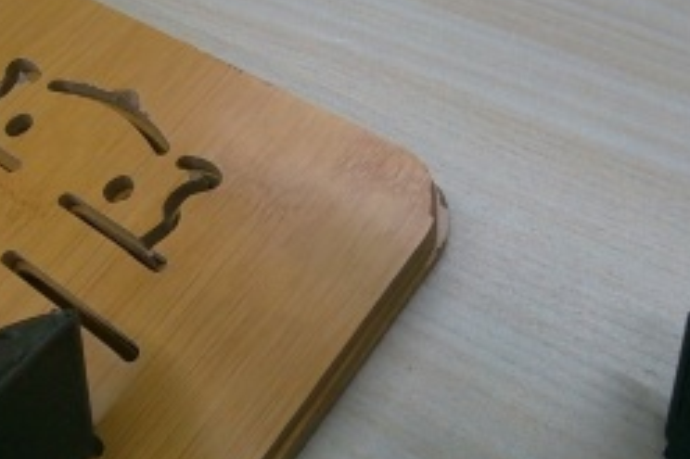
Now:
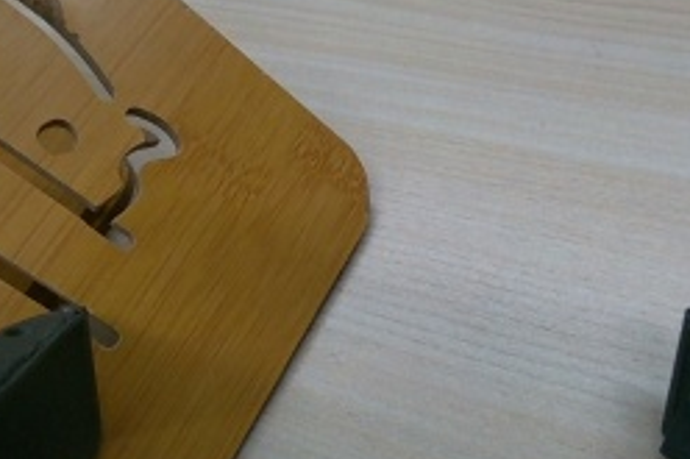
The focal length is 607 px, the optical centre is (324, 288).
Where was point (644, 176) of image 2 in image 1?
out of view
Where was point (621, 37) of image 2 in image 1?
out of view
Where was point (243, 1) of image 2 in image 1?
out of view
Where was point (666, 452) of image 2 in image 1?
on the gripper
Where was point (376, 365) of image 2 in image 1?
out of view
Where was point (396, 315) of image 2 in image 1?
out of view
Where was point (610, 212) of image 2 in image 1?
out of view
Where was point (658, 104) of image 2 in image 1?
out of view
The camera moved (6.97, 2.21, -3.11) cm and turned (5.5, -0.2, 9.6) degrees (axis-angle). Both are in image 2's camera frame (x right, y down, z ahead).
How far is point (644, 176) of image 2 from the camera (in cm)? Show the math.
Same point in image 1: out of view, so can't triangulate
Depth by eye ~ 12.3 cm
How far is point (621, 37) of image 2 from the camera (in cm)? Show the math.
Same point in image 1: out of view, so can't triangulate
Depth by eye ~ 14.1 cm
